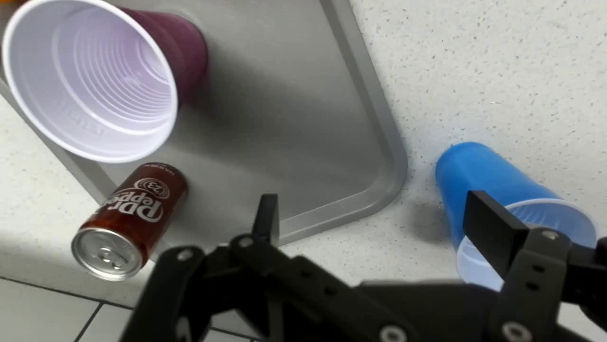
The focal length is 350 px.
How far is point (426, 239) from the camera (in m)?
0.38
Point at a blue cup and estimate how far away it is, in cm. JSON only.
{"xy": [478, 171], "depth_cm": 26.9}
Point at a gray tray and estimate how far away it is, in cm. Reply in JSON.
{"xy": [284, 118], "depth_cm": 32.0}
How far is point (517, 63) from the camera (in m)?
0.29
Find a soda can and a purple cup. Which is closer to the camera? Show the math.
Soda can: pixel (131, 213), depth ≈ 27.7 cm
Purple cup: pixel (104, 80), depth ≈ 23.9 cm
Comparison: 23.9 < 27.7
Closer to the camera: purple cup
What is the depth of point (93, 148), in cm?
21.5
